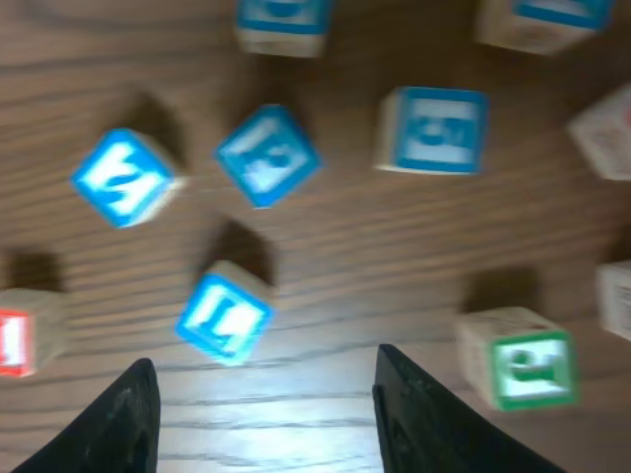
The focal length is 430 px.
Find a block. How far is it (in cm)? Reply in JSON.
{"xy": [514, 346], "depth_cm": 16.5}
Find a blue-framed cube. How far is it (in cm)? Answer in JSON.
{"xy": [433, 132], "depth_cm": 15.8}
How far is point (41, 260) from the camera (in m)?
0.208
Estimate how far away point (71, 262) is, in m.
0.207
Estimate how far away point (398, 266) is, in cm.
19.4
